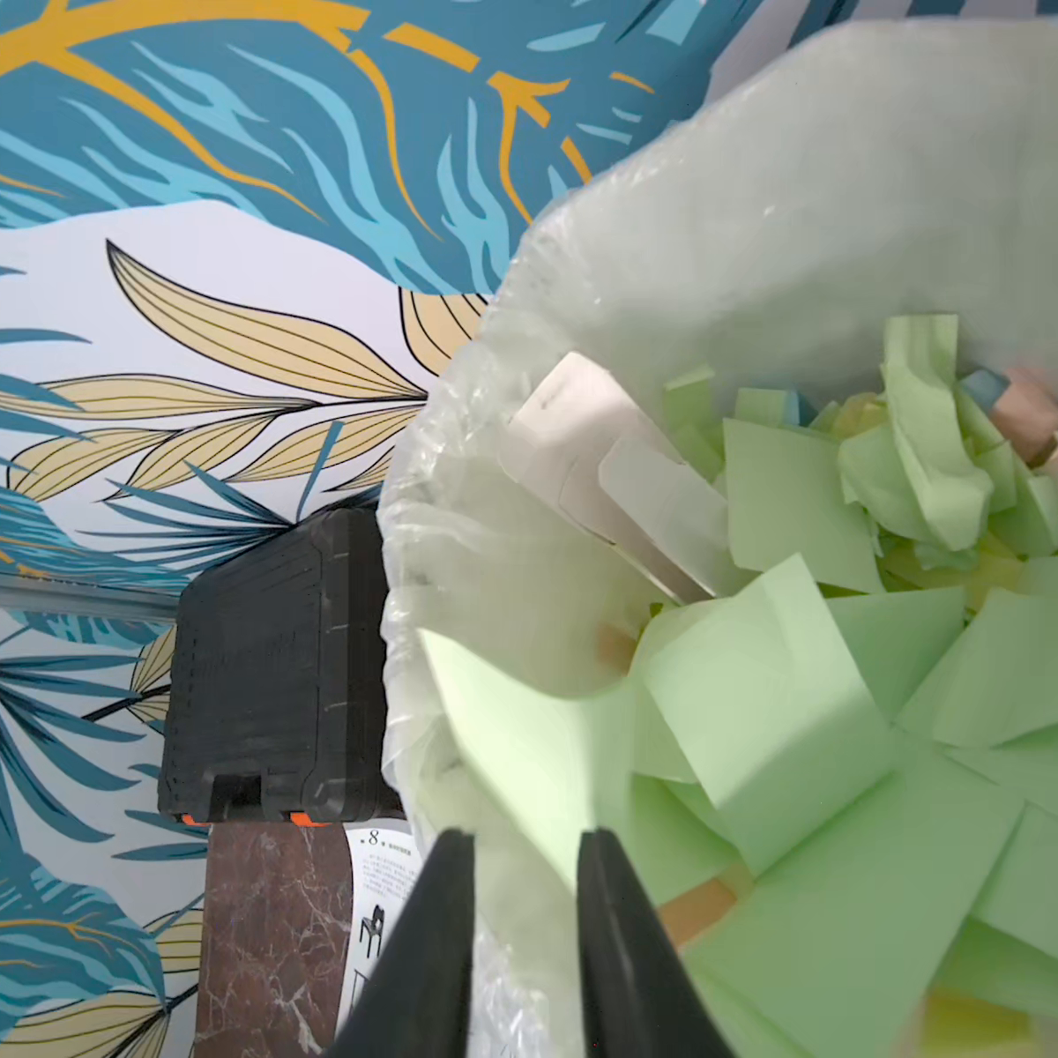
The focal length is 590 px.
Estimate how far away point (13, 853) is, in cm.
66.2
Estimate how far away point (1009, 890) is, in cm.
12.2
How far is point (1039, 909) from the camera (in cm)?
11.5
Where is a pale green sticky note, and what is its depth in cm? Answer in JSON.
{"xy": [828, 949], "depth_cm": 13.2}
